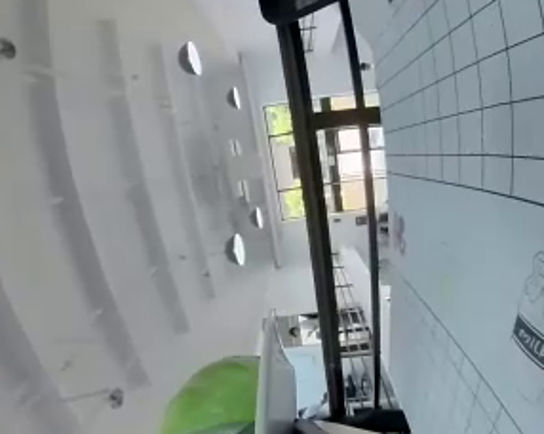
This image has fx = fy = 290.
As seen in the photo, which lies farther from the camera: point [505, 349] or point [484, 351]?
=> point [484, 351]
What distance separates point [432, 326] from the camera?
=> 584 mm
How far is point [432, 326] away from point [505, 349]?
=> 287 mm
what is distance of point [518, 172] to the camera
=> 293 mm
